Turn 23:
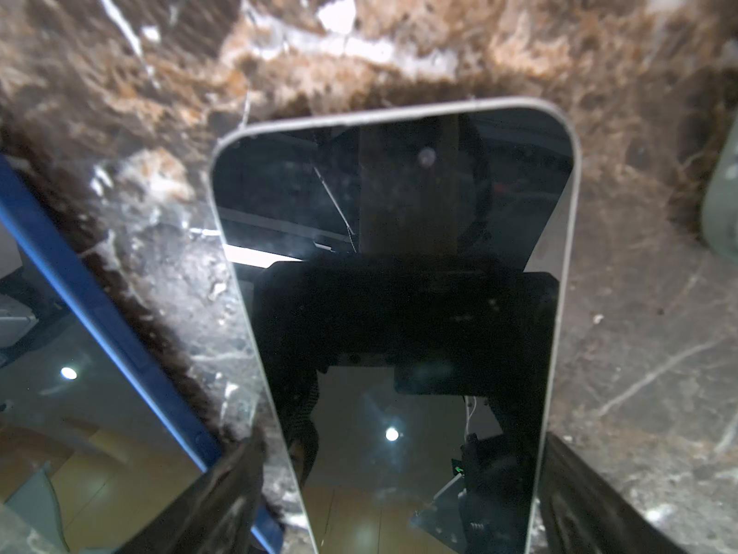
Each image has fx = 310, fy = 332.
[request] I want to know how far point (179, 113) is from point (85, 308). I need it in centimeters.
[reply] I'd say 4.6 cm.
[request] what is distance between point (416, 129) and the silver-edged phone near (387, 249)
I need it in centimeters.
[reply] I'd say 2.5 cm.
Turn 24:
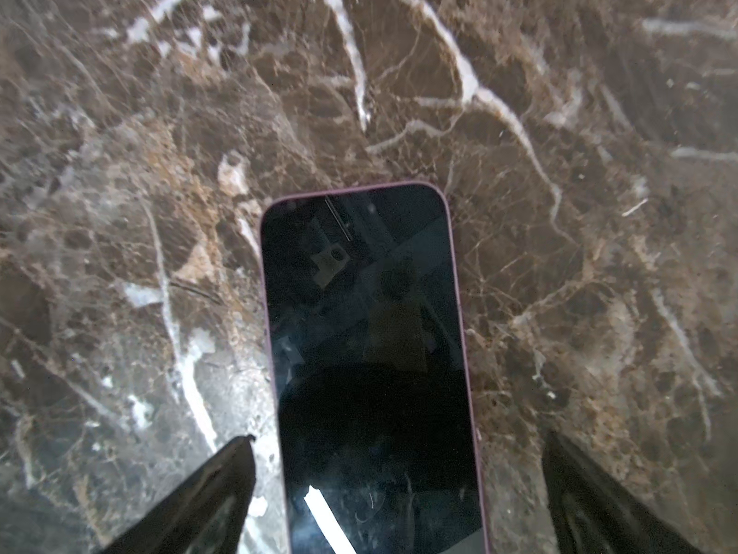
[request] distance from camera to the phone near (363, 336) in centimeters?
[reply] Around 12.0 cm.
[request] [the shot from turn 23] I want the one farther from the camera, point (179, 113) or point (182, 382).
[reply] Point (182, 382) is deeper.
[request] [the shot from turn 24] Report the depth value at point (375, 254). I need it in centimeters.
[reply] Close to 12.0 cm.
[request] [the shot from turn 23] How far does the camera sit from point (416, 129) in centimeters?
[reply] Around 6.3 cm.
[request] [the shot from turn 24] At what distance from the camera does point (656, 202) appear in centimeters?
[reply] It's roughly 11.7 cm from the lens.
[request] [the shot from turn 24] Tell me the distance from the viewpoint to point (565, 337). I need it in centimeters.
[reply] Depth: 11.7 cm.
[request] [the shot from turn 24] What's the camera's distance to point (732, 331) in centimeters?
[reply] It's 11.2 cm away.
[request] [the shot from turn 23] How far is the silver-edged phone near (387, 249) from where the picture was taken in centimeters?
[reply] 7.2 cm.
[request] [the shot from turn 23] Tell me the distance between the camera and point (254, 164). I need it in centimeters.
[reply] The depth is 7.0 cm.
